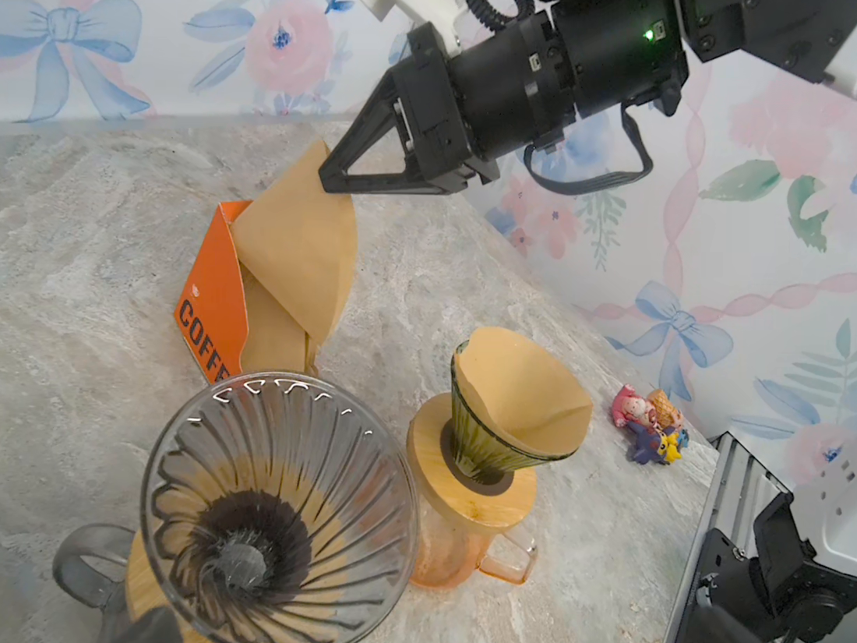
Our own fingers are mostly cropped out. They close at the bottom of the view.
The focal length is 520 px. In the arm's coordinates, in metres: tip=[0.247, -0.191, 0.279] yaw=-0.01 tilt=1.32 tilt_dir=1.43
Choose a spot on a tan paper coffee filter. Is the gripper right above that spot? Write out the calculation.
Tan paper coffee filter: pixel (298, 228)
Spot straight below the gripper: below the image
Offset right in the image ≈ -0.042 m
Offset up in the image ≈ 0.274 m
Image right, in the arm's axes = (cos(yaw), sin(yaw)) = (cos(-0.01), sin(-0.01)) = (1.000, -0.010)
Image up, in the arm's axes = (-sin(yaw), cos(yaw)) = (0.010, 1.000)
Move = offset right · image right + offset up · image up = -0.042 · (1.000, -0.010) + 0.274 · (0.010, 1.000) = (-0.039, 0.274) m
Goal = tip + move = (0.247, -0.191) + (-0.039, 0.274) = (0.208, 0.083) m
Distance to move = √((-0.039)² + 0.274²) = 0.277 m
Lined up (within 0.02 m)? 0.277 ≥ 0.02, so no
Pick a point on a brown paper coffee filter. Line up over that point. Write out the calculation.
Brown paper coffee filter: pixel (527, 397)
Spot straight below the gripper: below the image
Offset right in the image ≈ 0.137 m
Offset up in the image ≈ 0.205 m
Image right, in the arm's axes = (cos(yaw), sin(yaw)) = (cos(-0.01), sin(-0.01)) = (1.000, -0.010)
Image up, in the arm's axes = (-sin(yaw), cos(yaw)) = (0.010, 1.000)
Move = offset right · image right + offset up · image up = 0.137 · (1.000, -0.010) + 0.205 · (0.010, 1.000) = (0.139, 0.204) m
Goal = tip + move = (0.247, -0.191) + (0.139, 0.204) = (0.386, 0.013) m
Distance to move = √(0.139² + 0.204²) = 0.247 m
Lined up before the move (within 0.02 m)? 0.247 ≥ 0.02, so no
